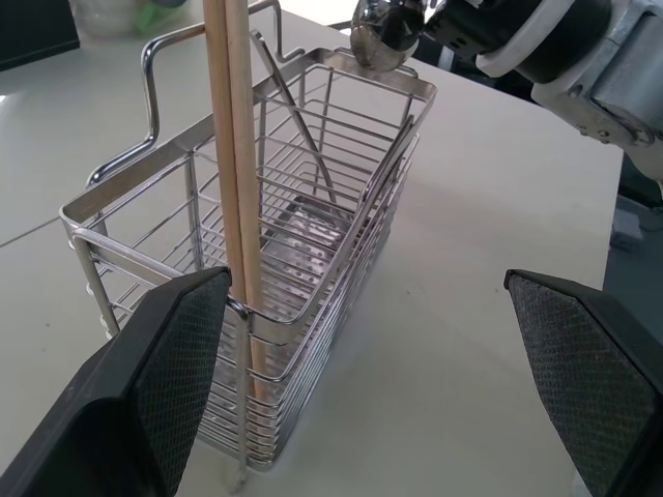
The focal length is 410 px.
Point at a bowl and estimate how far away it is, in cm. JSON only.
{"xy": [378, 34], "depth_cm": 19.9}
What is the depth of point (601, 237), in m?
0.394
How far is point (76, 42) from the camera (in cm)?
50.7
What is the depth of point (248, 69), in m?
0.139
